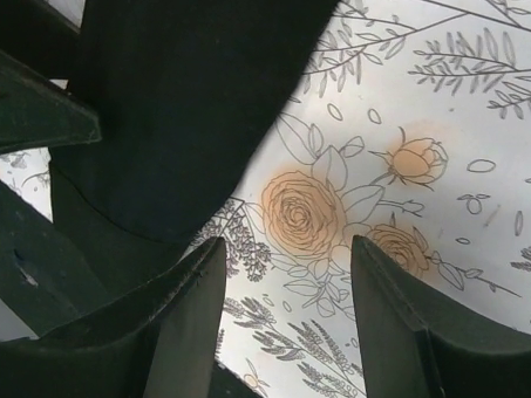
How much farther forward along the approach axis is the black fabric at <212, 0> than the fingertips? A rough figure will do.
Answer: 8 centimeters
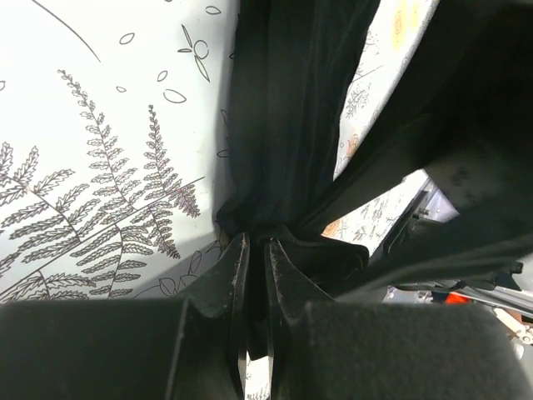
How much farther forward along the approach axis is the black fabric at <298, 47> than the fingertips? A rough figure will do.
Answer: 6 centimeters
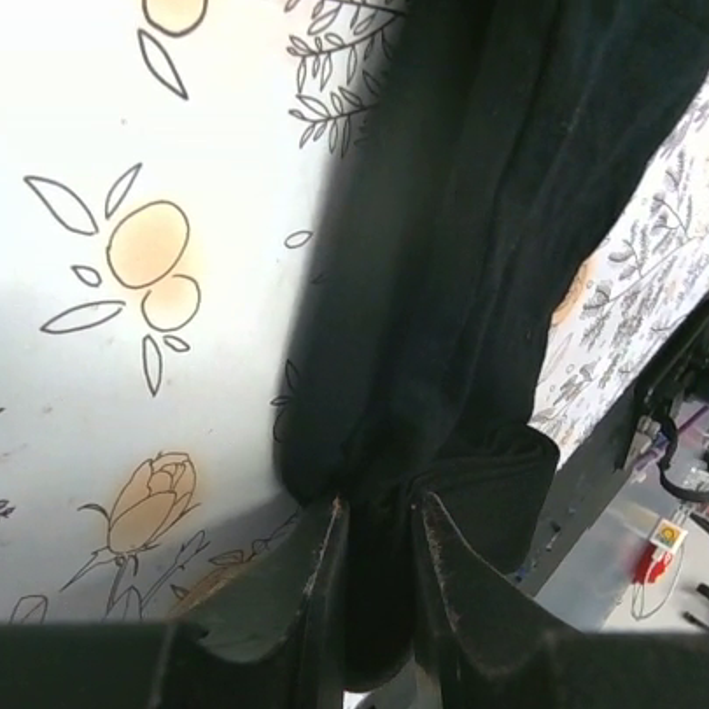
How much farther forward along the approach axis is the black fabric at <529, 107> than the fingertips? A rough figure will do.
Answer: 2 centimeters
